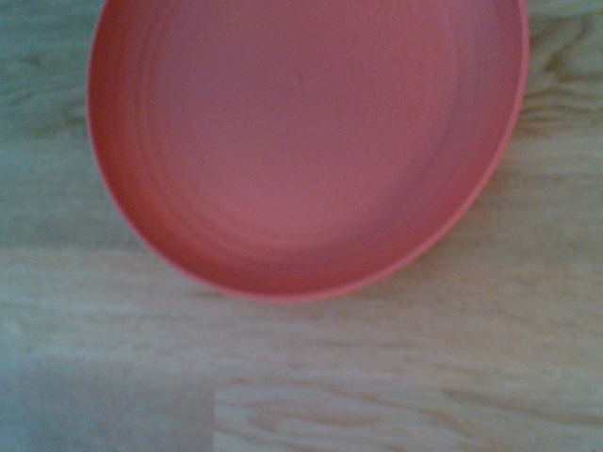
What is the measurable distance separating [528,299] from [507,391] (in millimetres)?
38

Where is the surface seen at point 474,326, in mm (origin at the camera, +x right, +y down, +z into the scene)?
(71, 44, 239)

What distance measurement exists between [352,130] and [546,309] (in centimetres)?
11.2

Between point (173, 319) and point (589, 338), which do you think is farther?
point (173, 319)

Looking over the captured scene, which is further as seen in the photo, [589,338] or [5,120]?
[5,120]

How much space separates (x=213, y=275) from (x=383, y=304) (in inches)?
2.98

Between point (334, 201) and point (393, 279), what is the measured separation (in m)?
0.043

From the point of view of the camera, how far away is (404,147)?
25.3 centimetres

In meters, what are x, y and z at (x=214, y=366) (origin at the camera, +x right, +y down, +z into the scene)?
(-0.042, 0.069, 0.271)

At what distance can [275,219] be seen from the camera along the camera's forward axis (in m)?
0.265

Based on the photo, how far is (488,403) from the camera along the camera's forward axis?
0.234 m

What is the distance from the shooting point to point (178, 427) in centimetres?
27.2

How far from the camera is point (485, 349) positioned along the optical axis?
0.237 metres

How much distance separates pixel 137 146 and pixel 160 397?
0.402 feet

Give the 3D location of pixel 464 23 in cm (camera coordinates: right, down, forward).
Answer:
(6.9, -8.5, 24.6)

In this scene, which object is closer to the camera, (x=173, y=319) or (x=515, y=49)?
(x=515, y=49)

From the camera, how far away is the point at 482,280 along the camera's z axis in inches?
9.46

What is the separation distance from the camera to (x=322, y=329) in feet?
0.846

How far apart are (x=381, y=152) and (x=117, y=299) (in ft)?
0.495

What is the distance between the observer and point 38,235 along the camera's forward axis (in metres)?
0.309

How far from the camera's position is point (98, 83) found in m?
0.281
